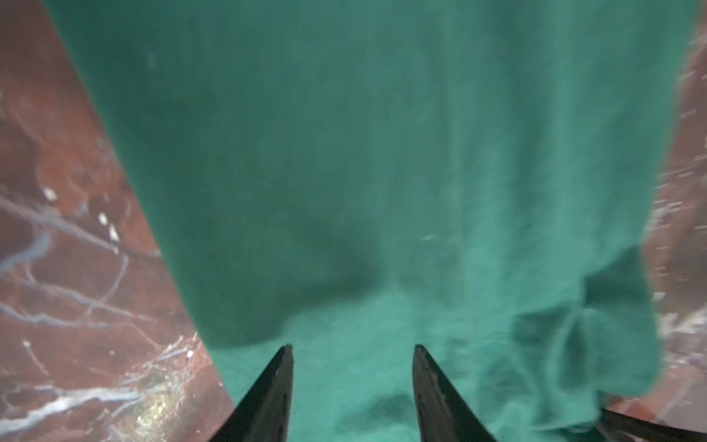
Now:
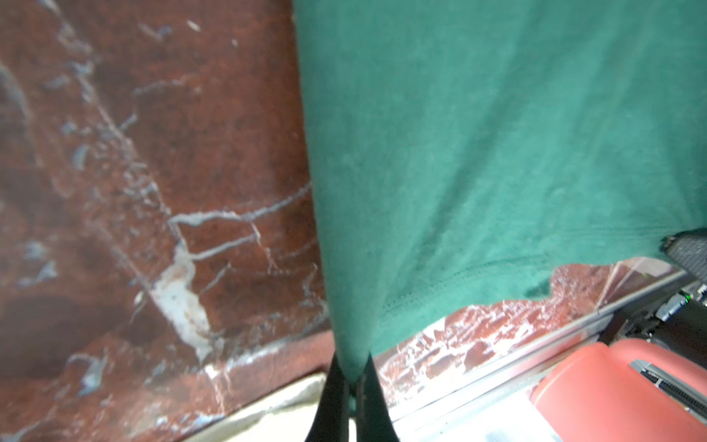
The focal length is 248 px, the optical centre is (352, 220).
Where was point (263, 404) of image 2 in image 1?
out of view
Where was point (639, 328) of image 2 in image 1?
out of view
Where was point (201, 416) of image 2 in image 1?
out of view
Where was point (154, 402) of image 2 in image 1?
out of view
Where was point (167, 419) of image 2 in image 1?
out of view
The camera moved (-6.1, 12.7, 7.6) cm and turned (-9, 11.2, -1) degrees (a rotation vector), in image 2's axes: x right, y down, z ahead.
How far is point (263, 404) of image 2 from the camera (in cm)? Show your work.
Same point in image 1: out of view, so can't triangulate
Depth by eye ≈ 10.8 cm
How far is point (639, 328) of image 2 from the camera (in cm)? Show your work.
Same point in image 1: out of view, so can't triangulate
Depth by eye ≈ 28.7 cm
